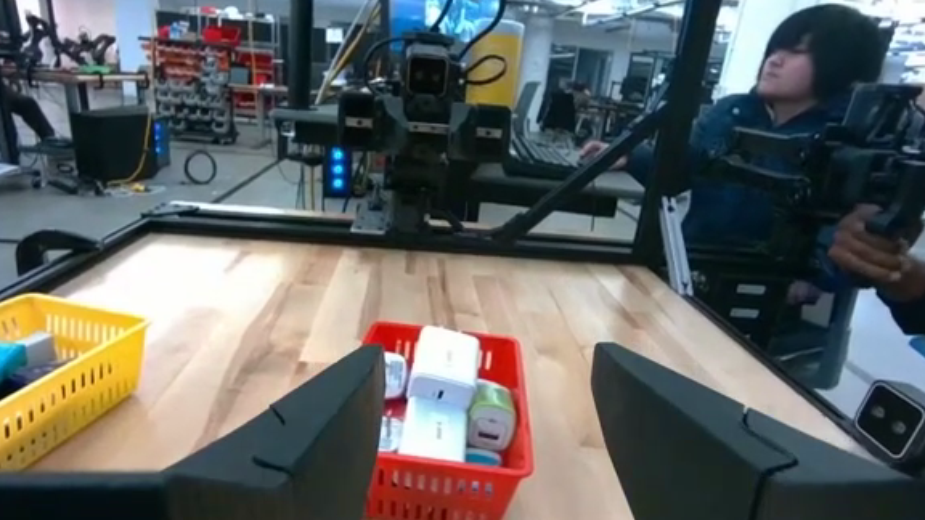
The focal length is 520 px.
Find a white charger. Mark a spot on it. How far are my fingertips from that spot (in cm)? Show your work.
Where the fingertips would meet: at (493, 362), depth ≈ 11.0 cm
White charger: at (445, 368), depth ≈ 29.9 cm
Forward = object depth - fingertip depth = 29.9 - 11.0 = 18.9 cm
Right of the fingertips ≈ -1.0 cm
Down from the fingertips ≈ 3.7 cm
Total distance = sqrt(forward^2 + right^2 + down^2) = sqrt(18.9^2 + (-1.0)^2 + 3.7^2) = 19.3 cm
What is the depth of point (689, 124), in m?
0.70
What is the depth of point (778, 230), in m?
0.81
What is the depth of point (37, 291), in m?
0.50
